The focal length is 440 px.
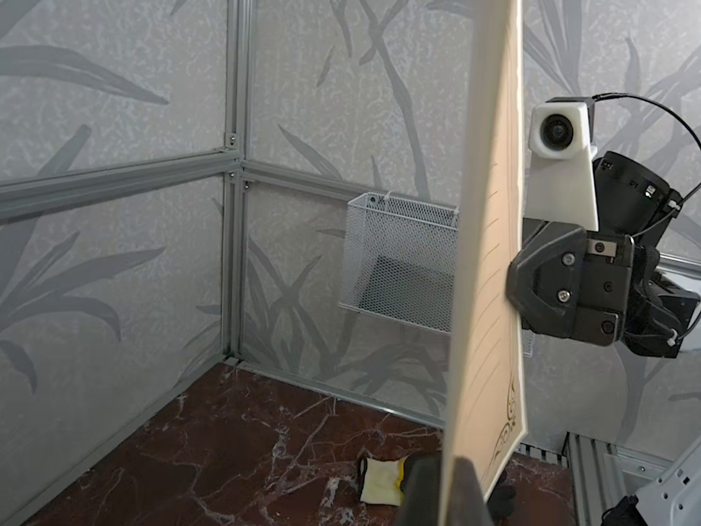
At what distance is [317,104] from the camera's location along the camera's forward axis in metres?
0.828

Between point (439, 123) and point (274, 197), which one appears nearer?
point (439, 123)

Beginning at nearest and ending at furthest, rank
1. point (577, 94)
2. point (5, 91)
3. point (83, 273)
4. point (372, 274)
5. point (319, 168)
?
point (5, 91) → point (577, 94) → point (83, 273) → point (372, 274) → point (319, 168)

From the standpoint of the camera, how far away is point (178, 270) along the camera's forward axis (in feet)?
2.857

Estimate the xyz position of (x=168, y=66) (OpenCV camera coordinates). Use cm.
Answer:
(-27.0, -28.6, 73.4)

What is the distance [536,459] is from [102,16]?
91.1 cm

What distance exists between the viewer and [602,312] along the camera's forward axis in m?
0.248

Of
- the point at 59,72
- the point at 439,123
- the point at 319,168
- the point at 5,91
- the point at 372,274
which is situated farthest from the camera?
the point at 319,168

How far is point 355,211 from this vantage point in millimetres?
756

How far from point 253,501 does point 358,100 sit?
24.35 inches

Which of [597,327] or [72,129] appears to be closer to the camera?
[597,327]

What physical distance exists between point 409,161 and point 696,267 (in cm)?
52.2

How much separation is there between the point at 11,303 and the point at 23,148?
17.6 cm

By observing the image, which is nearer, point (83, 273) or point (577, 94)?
point (577, 94)

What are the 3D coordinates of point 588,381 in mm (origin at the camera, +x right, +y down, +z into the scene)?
(452, 213, 776)

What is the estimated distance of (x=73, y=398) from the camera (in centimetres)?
74.3

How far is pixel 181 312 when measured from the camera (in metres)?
0.907

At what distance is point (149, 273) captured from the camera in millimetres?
815

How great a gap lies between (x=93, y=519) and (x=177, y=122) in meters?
0.534

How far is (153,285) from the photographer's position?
2.718 feet

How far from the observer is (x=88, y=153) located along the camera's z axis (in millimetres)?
662

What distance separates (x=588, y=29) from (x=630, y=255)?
1.768ft

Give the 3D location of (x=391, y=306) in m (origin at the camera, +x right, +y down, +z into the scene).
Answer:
(0.076, 0.069, 0.772)
